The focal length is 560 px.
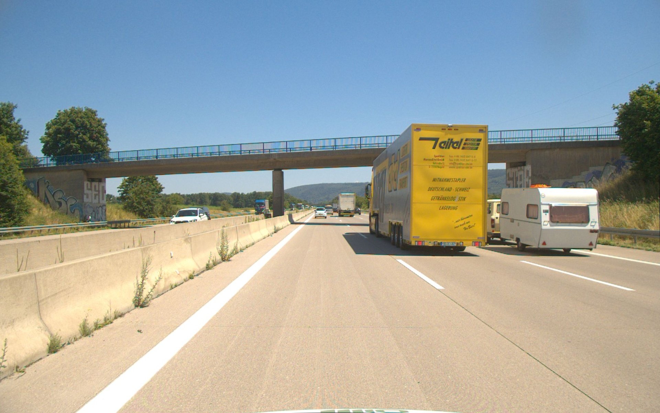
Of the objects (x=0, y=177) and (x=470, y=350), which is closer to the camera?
(x=470, y=350)

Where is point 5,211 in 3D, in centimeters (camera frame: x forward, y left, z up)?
(4429, 2633, -66)

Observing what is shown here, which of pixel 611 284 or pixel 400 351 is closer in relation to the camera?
pixel 400 351

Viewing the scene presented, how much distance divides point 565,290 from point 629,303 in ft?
4.67

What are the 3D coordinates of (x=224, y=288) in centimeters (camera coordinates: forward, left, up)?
(1030, 205, -151)

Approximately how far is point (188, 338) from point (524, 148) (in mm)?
41852

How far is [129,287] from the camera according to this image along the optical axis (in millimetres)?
8459

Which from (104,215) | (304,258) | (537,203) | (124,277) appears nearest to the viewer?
(124,277)

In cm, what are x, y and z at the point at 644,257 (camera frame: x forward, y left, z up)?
(1781, -992, -167)

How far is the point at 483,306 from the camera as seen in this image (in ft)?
28.5

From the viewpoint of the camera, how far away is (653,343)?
634 cm

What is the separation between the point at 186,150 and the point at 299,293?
47.3m

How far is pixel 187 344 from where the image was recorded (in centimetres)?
619

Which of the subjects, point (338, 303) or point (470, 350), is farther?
point (338, 303)

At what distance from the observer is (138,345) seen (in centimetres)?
605

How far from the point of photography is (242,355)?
18.7 ft

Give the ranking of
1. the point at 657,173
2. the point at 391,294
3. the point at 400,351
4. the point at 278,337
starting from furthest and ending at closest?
the point at 657,173 > the point at 391,294 > the point at 278,337 > the point at 400,351

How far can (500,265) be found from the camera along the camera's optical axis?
14860mm

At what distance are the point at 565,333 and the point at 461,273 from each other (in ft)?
20.3

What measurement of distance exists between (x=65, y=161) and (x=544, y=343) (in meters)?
62.2

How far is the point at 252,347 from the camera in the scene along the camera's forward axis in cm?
602

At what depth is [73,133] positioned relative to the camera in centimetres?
6844

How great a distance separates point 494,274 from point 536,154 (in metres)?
34.1
